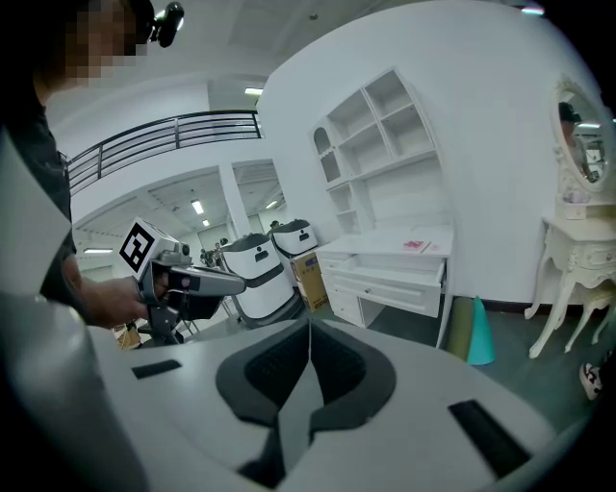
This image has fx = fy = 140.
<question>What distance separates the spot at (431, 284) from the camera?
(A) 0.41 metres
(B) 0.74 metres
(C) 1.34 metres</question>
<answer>A</answer>
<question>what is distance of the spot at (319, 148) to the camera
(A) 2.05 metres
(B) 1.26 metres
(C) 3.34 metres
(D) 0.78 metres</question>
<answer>B</answer>
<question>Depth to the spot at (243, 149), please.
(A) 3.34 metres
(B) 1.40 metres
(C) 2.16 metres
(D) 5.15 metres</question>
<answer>C</answer>
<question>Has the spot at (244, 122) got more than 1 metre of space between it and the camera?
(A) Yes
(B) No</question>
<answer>A</answer>
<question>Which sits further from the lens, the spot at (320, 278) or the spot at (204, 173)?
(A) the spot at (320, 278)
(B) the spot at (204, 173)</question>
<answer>B</answer>
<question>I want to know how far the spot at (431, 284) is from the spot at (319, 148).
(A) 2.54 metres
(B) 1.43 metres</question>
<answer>B</answer>
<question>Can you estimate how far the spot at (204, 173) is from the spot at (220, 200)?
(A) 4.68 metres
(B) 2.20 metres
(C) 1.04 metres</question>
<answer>B</answer>
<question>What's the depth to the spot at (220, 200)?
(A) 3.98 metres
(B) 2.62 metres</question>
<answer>A</answer>
